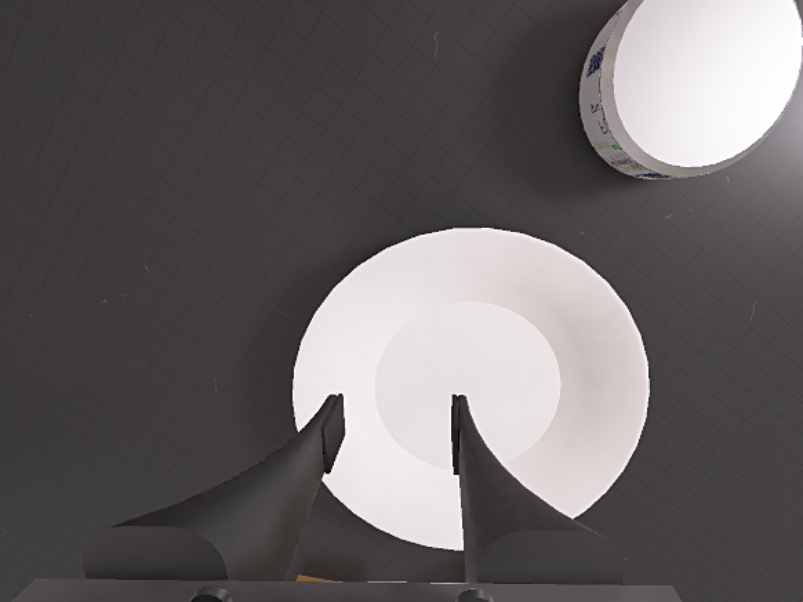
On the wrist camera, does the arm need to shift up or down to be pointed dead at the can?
up

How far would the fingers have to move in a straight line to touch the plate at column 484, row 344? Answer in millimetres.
119

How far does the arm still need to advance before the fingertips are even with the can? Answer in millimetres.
79

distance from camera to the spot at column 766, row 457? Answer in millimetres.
259

